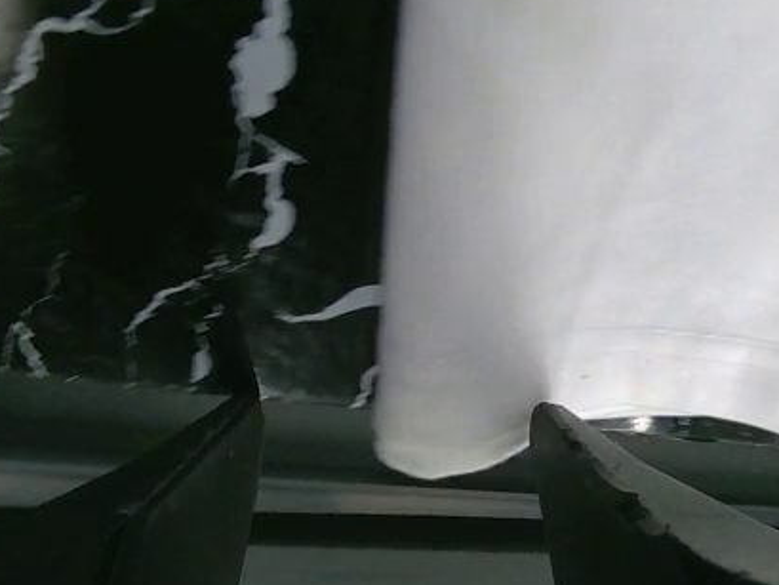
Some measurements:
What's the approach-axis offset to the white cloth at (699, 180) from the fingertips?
1.2in
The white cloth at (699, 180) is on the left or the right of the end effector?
Right
